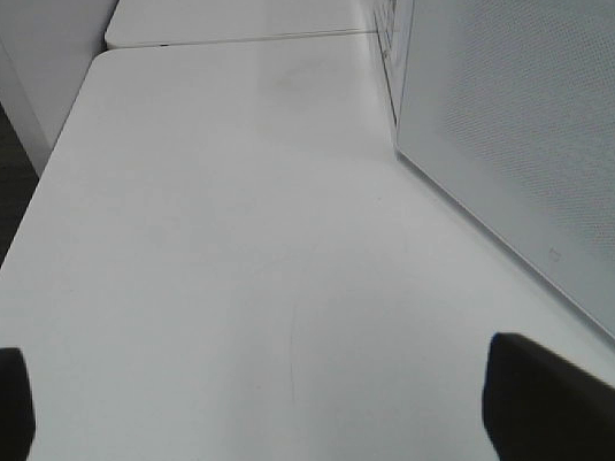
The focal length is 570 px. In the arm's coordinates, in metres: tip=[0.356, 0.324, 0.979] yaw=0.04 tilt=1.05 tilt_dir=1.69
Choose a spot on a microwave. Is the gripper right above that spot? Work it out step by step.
Microwave: pixel (502, 66)
Spot straight below the gripper: below the picture
Error right in the picture: about 0.152 m
Error up in the picture: about 0.266 m
Picture right, in the arm's axes = (cos(yaw), sin(yaw)) = (cos(0.04), sin(0.04)) = (0.999, 0.040)
Picture up, in the arm's axes = (-sin(yaw), cos(yaw)) = (-0.040, 0.999)
Move = error right * picture right + error up * picture up = 0.152 * (0.999, 0.040) + 0.266 * (-0.040, 0.999) = (0.141, 0.272) m
Goal = tip + move = (0.356, 0.324) + (0.141, 0.272) = (0.497, 0.596) m
Length of the move = sqrt(0.141^2 + 0.272^2) = 0.306 m
Lined up (within 0.02 m)? 0.306 >= 0.02, so no
